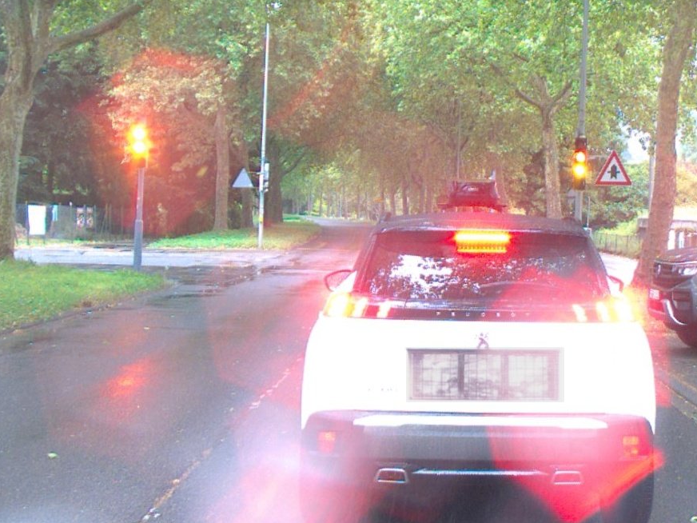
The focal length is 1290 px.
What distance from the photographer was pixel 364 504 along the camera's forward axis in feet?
19.4

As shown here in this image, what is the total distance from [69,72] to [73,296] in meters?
38.8

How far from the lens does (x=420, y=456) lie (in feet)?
19.4

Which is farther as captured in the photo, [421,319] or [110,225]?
[110,225]

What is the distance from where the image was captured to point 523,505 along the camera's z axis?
19.4ft

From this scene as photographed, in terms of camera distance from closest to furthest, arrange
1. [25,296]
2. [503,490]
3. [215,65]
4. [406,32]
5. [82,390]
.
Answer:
[503,490] < [82,390] < [25,296] < [406,32] < [215,65]

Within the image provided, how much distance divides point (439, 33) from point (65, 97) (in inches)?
889

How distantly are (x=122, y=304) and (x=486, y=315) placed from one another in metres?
16.8

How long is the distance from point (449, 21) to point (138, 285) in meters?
23.0

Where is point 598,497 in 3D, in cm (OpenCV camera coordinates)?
(115, 104, 592)

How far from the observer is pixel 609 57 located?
116 feet

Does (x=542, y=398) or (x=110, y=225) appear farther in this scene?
(x=110, y=225)

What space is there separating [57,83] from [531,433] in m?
61.9

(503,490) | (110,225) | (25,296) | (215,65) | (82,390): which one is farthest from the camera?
(110,225)

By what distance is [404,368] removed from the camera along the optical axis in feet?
19.6

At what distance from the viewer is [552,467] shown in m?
5.92

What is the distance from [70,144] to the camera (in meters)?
67.0

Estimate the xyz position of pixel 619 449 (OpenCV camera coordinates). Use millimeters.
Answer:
(1263, 841, 5960)

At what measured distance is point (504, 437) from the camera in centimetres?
589

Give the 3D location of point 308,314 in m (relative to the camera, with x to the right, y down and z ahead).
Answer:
(-0.18, 0.24, 6.13)

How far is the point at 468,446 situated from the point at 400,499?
379mm

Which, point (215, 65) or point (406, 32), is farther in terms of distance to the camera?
point (215, 65)

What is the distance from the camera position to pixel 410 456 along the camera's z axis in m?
5.91
